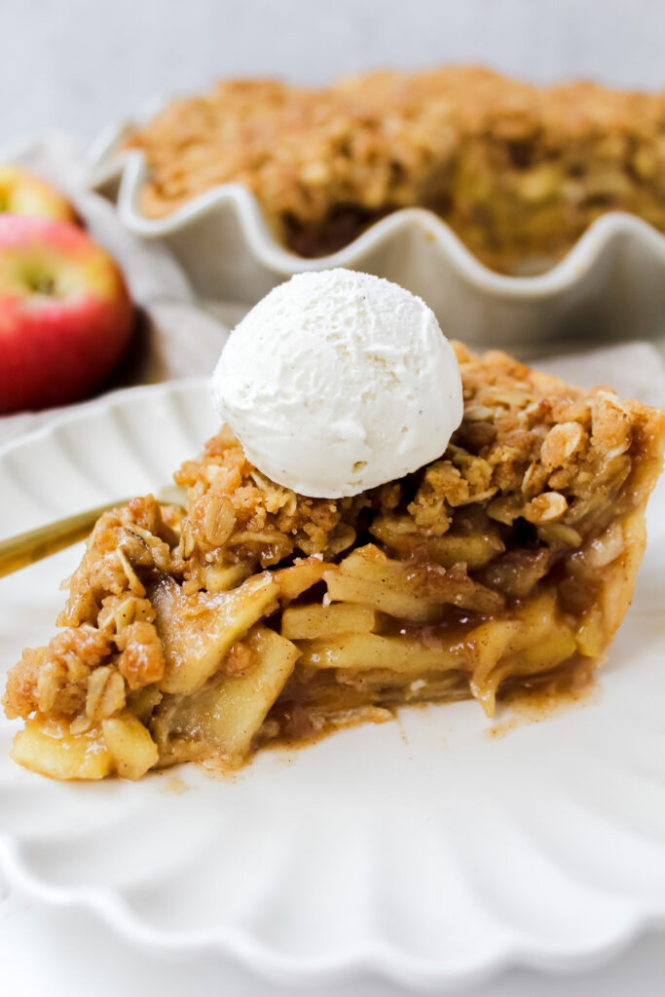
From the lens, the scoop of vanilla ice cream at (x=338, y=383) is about 302 millimetres away.
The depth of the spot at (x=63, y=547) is 347 millimetres.
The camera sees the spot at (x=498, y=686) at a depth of 327 millimetres.
